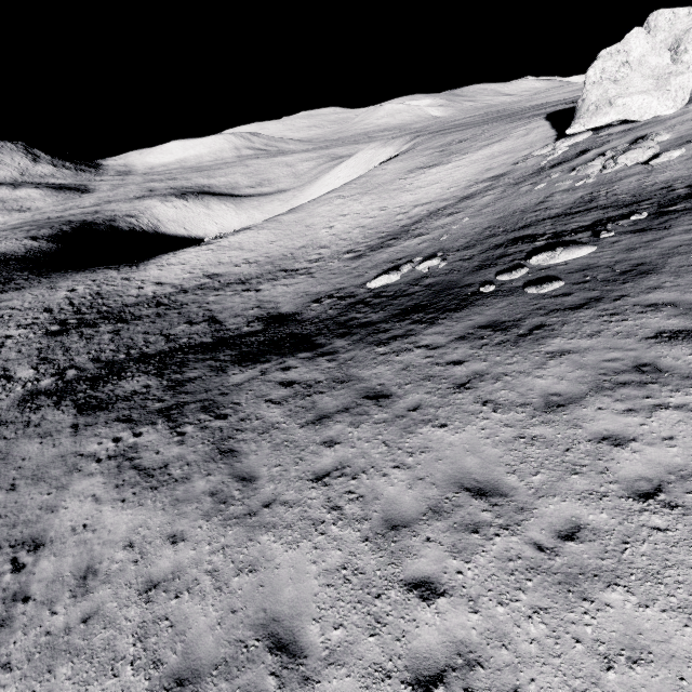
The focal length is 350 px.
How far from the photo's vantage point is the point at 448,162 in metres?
42.1

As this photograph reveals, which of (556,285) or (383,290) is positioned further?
(383,290)

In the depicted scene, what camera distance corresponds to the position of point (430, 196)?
35.1 m

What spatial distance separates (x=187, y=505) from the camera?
29.3ft

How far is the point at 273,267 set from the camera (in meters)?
35.0

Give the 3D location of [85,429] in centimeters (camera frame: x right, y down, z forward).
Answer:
(-1120, 361, 1490)

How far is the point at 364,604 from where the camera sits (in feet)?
18.2

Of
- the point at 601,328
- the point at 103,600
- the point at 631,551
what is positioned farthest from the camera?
the point at 601,328

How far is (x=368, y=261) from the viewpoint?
26.2 metres

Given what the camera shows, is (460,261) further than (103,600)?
Yes

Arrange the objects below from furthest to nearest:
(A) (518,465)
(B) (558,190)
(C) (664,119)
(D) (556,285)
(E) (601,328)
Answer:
1. (C) (664,119)
2. (B) (558,190)
3. (D) (556,285)
4. (E) (601,328)
5. (A) (518,465)

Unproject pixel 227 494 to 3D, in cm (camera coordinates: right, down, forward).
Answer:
(-301, 378, 879)

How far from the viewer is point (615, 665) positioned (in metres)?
4.04

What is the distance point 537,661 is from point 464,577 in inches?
47.9

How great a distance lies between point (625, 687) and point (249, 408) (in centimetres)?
1068

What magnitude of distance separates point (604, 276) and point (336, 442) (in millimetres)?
9601

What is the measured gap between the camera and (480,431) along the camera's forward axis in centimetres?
741

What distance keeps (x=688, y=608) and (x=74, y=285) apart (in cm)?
5355

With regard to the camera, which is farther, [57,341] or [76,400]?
[57,341]

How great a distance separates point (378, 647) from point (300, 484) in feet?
12.0

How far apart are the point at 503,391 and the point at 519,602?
170 inches

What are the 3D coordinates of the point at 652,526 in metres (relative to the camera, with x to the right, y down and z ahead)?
(4.38, 2.57, 4.94)

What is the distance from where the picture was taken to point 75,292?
129 ft
